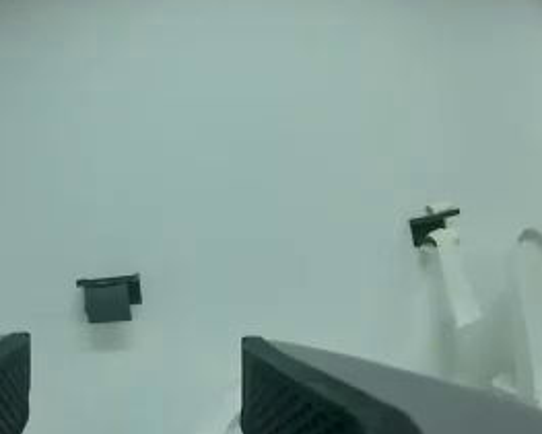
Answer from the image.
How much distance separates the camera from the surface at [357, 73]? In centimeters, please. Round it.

122cm

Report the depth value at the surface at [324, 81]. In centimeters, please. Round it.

117cm

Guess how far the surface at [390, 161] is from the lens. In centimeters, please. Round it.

120cm

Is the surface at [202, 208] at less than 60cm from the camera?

no

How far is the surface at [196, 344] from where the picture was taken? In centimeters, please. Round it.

93cm

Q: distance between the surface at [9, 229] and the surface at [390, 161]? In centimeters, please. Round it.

137cm

